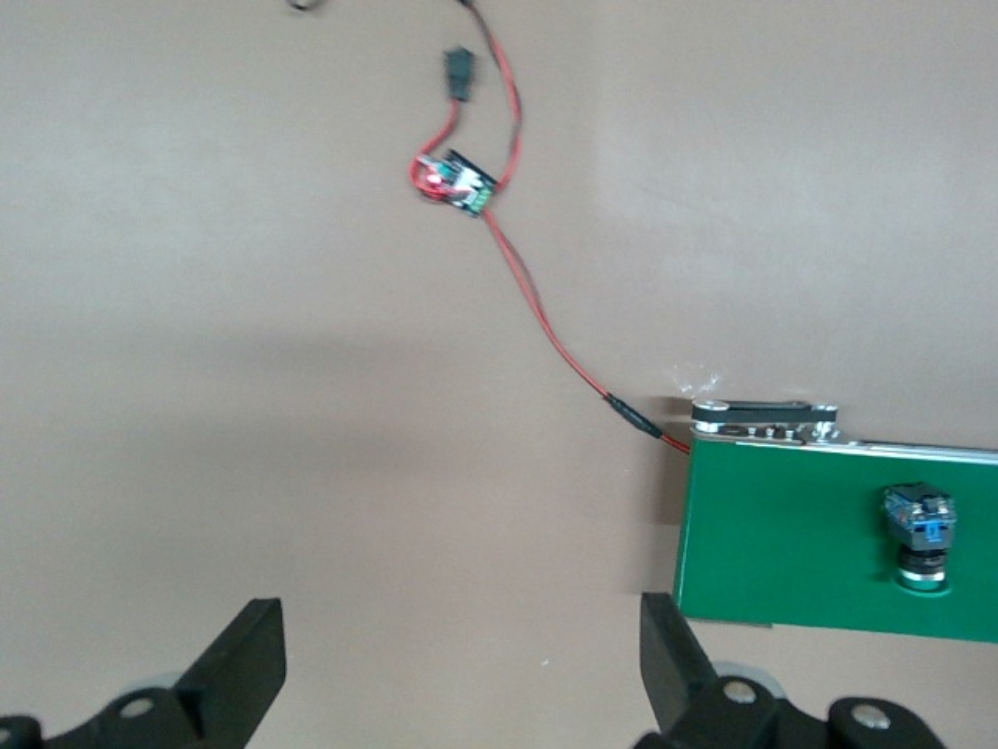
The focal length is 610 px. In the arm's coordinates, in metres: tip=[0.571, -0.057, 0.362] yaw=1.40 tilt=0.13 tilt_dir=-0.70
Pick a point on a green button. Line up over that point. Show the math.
Green button: pixel (919, 539)
Spot straight below the gripper: (519, 368)
Error right in the picture: about 0.294 m
Error up in the picture: about -0.110 m
Picture right, in the arm's axes = (cos(yaw), sin(yaw)) = (cos(1.40), sin(1.40)) = (0.170, 0.985)
Picture up, in the arm's axes = (-sin(yaw), cos(yaw)) = (-0.985, 0.170)
Move = error right * picture right + error up * picture up = 0.294 * (0.170, 0.985) + (-0.110) * (-0.985, 0.170) = (0.158, 0.271) m
Target = tip + move = (0.571, -0.057) + (0.158, 0.271) = (0.729, 0.214) m
Length of the move = sqrt(0.158^2 + 0.271^2) = 0.314 m
Already lined up (within 0.02 m)? 0.314 >= 0.02, so no
